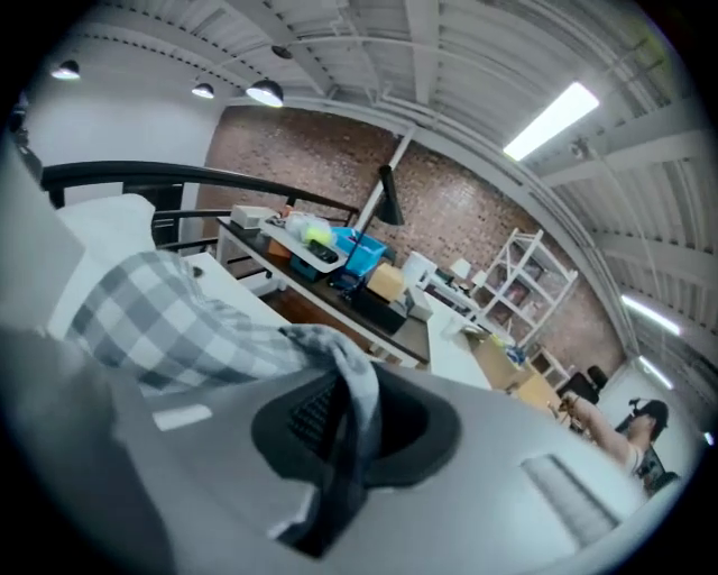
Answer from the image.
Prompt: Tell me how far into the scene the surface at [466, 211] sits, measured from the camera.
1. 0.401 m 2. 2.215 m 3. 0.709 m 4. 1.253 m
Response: 2.

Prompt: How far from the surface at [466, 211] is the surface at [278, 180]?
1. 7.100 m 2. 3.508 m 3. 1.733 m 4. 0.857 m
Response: 2.

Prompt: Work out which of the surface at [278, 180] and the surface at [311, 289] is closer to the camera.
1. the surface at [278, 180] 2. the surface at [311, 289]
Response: 2.

